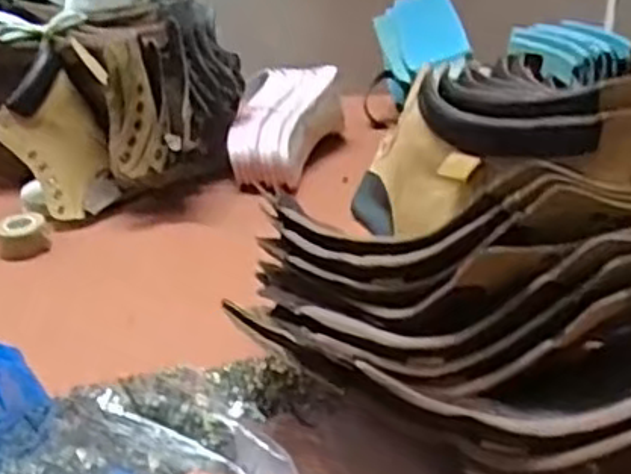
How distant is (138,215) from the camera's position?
0.811 meters

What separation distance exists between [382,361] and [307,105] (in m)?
0.435

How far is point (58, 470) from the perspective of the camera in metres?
0.493

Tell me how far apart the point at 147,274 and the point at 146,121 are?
0.156 metres

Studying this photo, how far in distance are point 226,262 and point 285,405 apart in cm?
19.8

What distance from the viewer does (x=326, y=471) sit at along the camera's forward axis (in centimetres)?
48.8

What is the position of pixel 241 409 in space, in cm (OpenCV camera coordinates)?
(-4.7, 11.0, 54.6)

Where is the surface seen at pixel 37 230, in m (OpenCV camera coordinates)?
(-0.259, -0.007, 0.782)

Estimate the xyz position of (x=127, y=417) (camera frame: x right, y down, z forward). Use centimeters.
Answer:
(-11.5, 11.0, 51.4)

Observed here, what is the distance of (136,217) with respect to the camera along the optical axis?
808mm

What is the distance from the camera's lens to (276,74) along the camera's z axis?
3.120 feet

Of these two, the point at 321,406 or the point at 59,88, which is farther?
the point at 59,88

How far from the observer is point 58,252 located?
777 mm

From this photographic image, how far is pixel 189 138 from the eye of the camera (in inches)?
31.84

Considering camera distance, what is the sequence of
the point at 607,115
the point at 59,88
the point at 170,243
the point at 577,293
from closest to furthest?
the point at 577,293 → the point at 607,115 → the point at 170,243 → the point at 59,88

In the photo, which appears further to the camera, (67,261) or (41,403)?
(67,261)

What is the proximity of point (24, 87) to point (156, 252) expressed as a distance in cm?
23.1

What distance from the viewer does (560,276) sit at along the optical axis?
454mm

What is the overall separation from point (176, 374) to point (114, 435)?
0.247ft

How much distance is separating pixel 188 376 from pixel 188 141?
0.295m

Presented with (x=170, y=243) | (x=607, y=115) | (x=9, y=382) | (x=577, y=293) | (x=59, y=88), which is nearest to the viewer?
(x=577, y=293)

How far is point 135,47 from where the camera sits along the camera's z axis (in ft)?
2.575

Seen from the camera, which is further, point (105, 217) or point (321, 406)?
point (105, 217)
